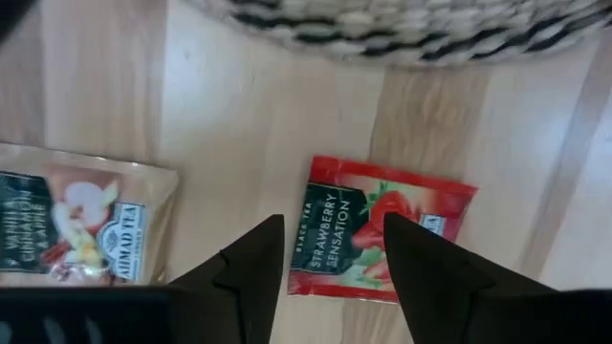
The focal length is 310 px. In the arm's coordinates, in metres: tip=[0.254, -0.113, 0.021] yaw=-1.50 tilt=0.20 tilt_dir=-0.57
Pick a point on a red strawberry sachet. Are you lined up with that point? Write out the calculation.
Red strawberry sachet: pixel (358, 191)
Spot straight below the gripper: (325, 210)
Offset right in the picture ≈ 0.015 m
Offset up in the picture ≈ 0.008 m
Picture right, in the arm's axes = (cos(yaw), sin(yaw)) = (cos(-1.50), sin(-1.50)) = (0.071, -0.997)
Picture up, in the arm's axes = (-sin(yaw), cos(yaw)) = (0.997, 0.071)
Move = offset right * picture right + offset up * picture up = 0.015 * (0.071, -0.997) + 0.008 * (0.997, 0.071) = (0.009, -0.014) m
New position = tip + move = (0.254, -0.113) + (0.009, -0.014) = (0.263, -0.127) m
Length of the move = sqrt(0.009^2 + (-0.014)^2) = 0.017 m
Lined up (within 0.02 m)? 0.017 < 0.02, so yes
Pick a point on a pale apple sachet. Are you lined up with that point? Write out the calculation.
Pale apple sachet: pixel (86, 204)
Spot straight below the gripper: (325, 210)
Offset right in the picture ≈ -0.096 m
Offset up in the picture ≈ 0.005 m
Picture right, in the arm's axes = (cos(yaw), sin(yaw)) = (cos(-1.50), sin(-1.50)) = (0.071, -0.997)
Picture up, in the arm's axes = (-sin(yaw), cos(yaw)) = (0.997, 0.071)
Move = offset right * picture right + offset up * picture up = -0.096 * (0.071, -0.997) + 0.005 * (0.997, 0.071) = (-0.002, 0.096) m
New position = tip + move = (0.254, -0.113) + (-0.002, 0.096) = (0.252, -0.017) m
Length of the move = sqrt((-0.002)^2 + 0.096^2) = 0.096 m
Lined up (within 0.02 m)? 0.096 >= 0.02, so no
